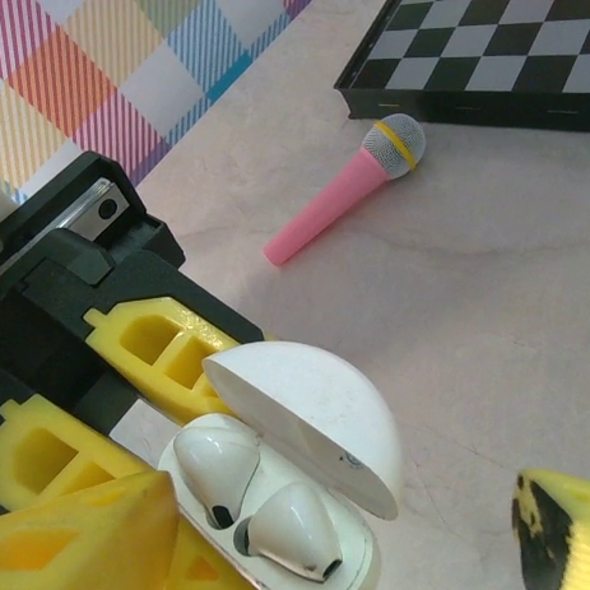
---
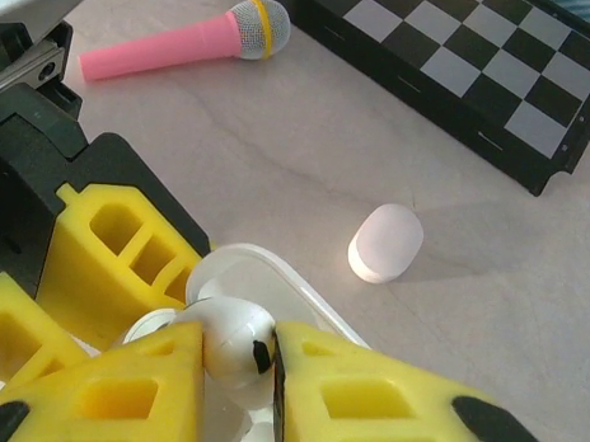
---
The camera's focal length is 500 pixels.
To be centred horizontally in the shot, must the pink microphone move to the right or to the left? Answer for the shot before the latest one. left
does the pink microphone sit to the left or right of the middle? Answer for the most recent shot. left
